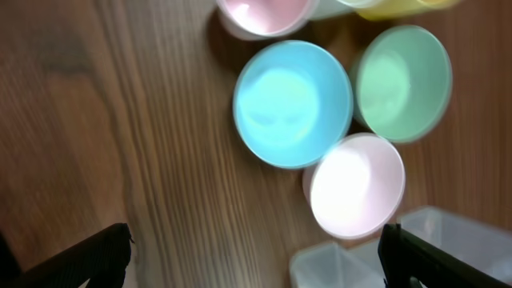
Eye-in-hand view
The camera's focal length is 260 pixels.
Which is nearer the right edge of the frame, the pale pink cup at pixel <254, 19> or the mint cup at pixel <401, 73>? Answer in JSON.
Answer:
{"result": "the mint cup"}
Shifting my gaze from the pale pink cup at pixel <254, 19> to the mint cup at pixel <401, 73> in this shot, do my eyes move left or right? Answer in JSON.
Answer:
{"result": "right"}
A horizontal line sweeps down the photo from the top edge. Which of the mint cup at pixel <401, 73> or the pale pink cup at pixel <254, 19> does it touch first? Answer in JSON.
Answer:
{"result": "the pale pink cup"}
